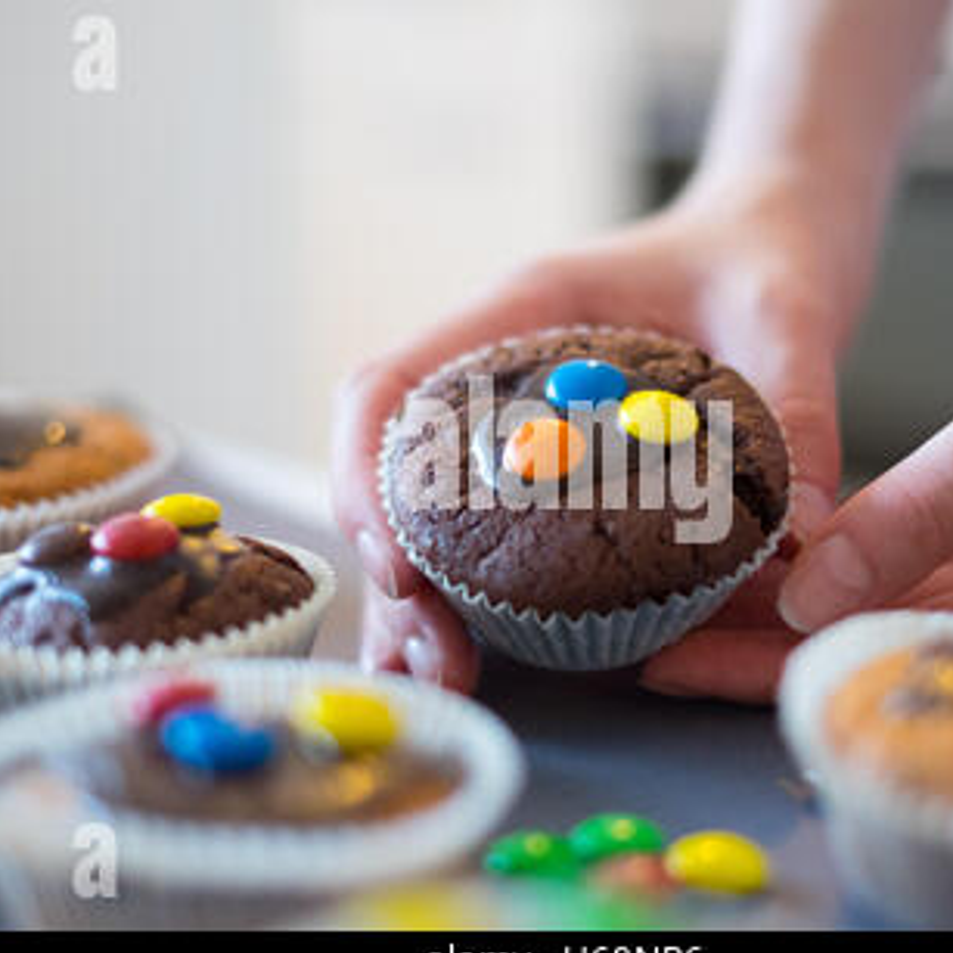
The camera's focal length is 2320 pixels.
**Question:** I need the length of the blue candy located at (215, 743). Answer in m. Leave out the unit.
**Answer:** 0.014

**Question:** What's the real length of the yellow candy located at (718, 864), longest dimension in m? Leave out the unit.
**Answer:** 0.014

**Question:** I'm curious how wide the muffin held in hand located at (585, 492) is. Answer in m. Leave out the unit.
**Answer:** 0.065

